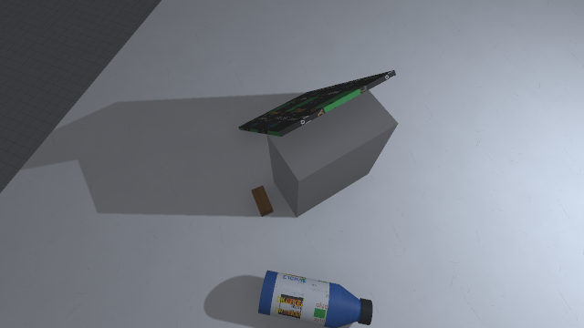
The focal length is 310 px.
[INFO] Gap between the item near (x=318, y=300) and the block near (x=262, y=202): 82 millimetres
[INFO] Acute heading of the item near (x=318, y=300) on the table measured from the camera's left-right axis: 10°
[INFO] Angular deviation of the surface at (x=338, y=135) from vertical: 90°
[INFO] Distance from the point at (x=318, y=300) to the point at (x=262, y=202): 159 millimetres
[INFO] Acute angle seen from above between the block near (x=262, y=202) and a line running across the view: 67°
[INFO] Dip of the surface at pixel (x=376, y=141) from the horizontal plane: 89°
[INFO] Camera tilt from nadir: 24°
